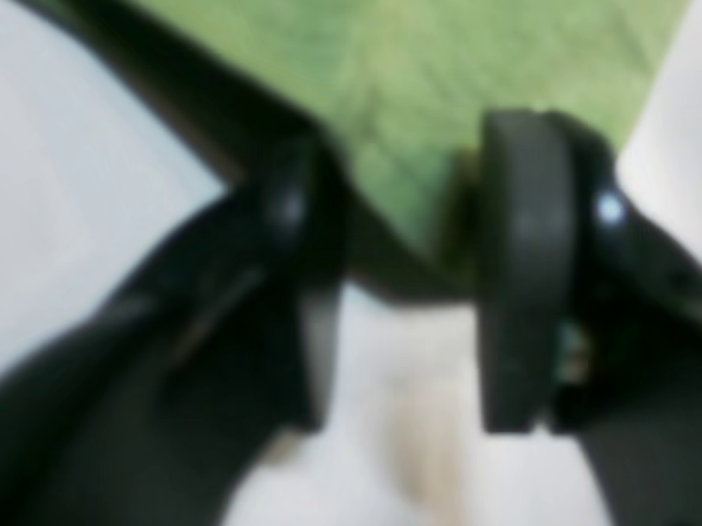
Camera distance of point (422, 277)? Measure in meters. approximately 0.134 meters
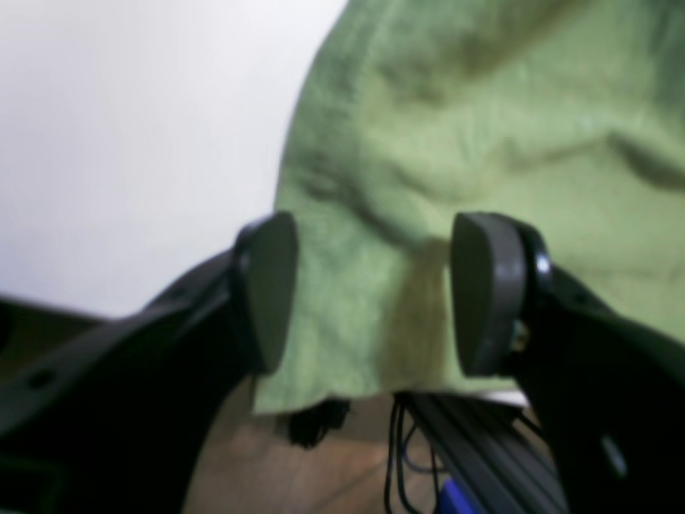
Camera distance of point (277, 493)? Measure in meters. approximately 1.023 meters
